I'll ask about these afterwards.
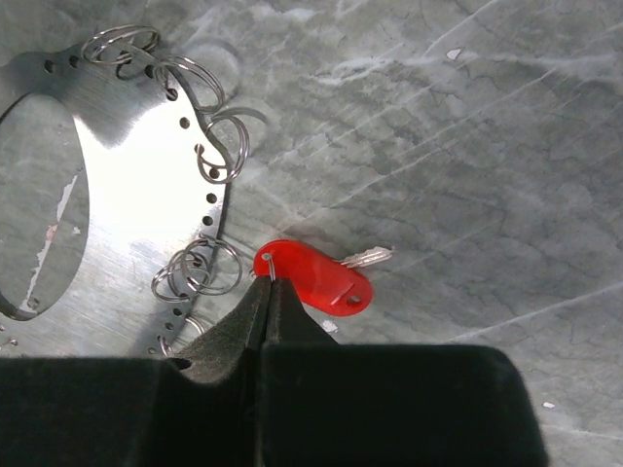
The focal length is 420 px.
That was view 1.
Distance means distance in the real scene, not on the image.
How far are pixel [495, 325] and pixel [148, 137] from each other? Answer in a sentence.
The estimated distance from pixel [148, 137] to pixel [495, 325] is 0.146 meters.
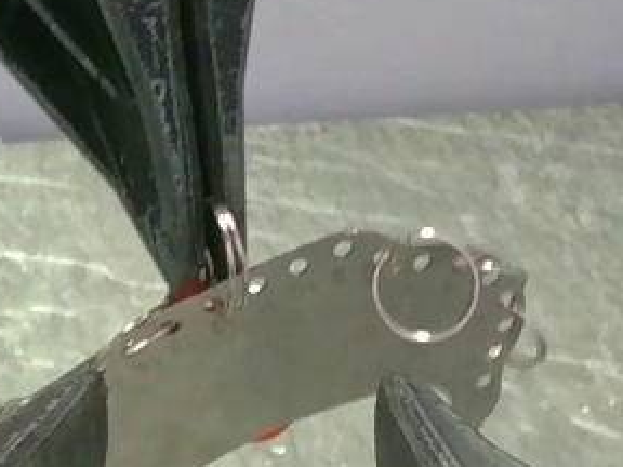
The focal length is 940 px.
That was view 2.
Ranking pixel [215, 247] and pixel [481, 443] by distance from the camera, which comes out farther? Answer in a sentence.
Measured from the camera, the farther of pixel [215, 247] and pixel [481, 443] is pixel [215, 247].
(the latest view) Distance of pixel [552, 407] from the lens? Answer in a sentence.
From the lens, pixel [552, 407] is about 0.496 meters away.
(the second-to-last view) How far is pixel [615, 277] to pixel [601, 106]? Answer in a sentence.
The distance from pixel [615, 277] to pixel [601, 106] is 0.061 meters.
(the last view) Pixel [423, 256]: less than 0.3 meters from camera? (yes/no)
Yes
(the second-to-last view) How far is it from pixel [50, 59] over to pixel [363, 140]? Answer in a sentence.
Pixel [50, 59] and pixel [363, 140] sit about 0.108 meters from each other.
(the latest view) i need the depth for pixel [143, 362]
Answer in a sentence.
Measured from the camera, pixel [143, 362] is 0.184 meters away.
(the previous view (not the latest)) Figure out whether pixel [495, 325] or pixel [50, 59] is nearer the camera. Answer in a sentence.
Between pixel [50, 59] and pixel [495, 325], the one closer to the camera is pixel [50, 59].
